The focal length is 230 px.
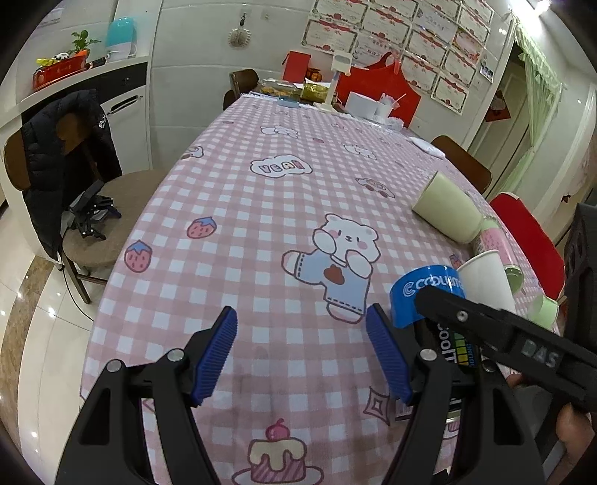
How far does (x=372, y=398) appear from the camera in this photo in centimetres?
13.5

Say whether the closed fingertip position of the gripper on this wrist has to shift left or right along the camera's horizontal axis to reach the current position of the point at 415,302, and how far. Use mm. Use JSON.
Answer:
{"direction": "right", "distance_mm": 71}

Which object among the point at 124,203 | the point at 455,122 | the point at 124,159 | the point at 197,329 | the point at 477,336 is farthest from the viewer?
the point at 455,122

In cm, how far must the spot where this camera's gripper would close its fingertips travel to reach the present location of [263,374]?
5.2

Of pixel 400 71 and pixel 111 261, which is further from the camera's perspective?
pixel 400 71

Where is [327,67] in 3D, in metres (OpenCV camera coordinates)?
(0.142, -0.964, 0.933)

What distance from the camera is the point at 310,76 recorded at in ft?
2.909

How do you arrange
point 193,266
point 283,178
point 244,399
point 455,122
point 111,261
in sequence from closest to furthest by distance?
point 244,399, point 193,266, point 283,178, point 111,261, point 455,122

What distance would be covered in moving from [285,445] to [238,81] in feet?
2.811

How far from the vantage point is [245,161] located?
1.003ft

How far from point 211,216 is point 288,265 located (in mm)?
92

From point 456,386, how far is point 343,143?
0.493 meters

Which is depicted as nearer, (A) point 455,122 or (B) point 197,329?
(B) point 197,329

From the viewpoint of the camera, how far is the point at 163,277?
0.158 metres

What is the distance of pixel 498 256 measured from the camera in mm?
189

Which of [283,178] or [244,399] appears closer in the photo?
[244,399]

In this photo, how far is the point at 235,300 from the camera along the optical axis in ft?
0.537

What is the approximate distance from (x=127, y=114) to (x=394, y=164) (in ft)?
4.175

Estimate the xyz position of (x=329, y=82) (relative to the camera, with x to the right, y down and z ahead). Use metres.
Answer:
(0.157, -0.901, 0.997)

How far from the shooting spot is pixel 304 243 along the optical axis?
223mm

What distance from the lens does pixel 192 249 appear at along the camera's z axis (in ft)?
0.601

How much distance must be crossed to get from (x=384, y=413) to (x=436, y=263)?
0.204 metres

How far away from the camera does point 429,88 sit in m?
0.976

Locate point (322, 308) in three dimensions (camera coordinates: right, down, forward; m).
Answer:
(0.018, 0.046, 0.178)

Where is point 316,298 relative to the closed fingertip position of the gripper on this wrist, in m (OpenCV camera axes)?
(0.014, 0.005, 0.053)

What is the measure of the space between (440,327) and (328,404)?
88 millimetres

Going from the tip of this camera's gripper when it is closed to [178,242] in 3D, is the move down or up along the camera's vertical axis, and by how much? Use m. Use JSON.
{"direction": "up", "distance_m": 0.041}
